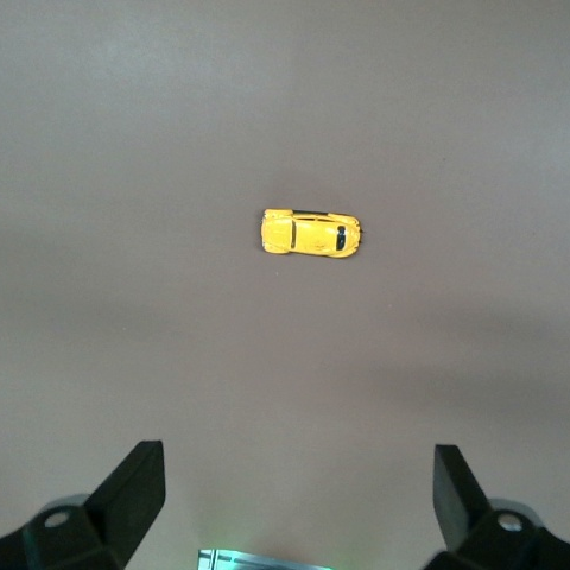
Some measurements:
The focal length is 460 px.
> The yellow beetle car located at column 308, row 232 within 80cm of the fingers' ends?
Yes
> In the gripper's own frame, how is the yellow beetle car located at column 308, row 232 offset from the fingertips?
1.2cm to the left / 7.9cm up / 32.6cm forward
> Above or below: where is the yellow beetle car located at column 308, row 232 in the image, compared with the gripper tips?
Above
